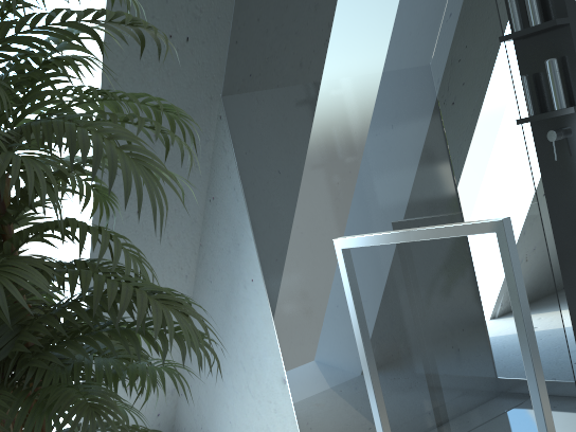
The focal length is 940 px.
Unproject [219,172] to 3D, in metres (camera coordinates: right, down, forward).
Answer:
(-0.23, -0.15, 3.25)

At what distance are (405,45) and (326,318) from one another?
3.09 feet

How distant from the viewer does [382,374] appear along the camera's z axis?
2.78 meters

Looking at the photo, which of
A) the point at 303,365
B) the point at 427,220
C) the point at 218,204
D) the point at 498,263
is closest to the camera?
the point at 498,263

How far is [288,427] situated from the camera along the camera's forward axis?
10.7 ft

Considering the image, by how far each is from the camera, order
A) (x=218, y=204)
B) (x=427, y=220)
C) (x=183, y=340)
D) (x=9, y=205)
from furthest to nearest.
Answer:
(x=218, y=204), (x=427, y=220), (x=9, y=205), (x=183, y=340)

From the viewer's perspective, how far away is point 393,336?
8.87 feet

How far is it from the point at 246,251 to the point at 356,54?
922 millimetres

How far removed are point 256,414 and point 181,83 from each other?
1.22 meters

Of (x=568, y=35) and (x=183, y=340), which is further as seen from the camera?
(x=568, y=35)

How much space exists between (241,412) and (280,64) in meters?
1.35

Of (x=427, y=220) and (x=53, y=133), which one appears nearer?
(x=53, y=133)

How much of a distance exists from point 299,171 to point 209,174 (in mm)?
517

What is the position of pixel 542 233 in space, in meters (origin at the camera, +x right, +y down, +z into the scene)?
(0.60, 0.04, 2.19)

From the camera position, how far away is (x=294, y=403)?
3188mm

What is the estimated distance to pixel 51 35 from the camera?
5.94 ft

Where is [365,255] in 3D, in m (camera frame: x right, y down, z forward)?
(0.23, 0.12, 2.72)

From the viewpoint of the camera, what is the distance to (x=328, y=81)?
2.69 m

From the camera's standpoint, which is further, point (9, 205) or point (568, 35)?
point (568, 35)

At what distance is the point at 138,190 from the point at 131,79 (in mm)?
1505

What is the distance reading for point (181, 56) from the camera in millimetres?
2970

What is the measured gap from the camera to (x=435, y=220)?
2465 millimetres

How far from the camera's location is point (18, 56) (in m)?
1.88
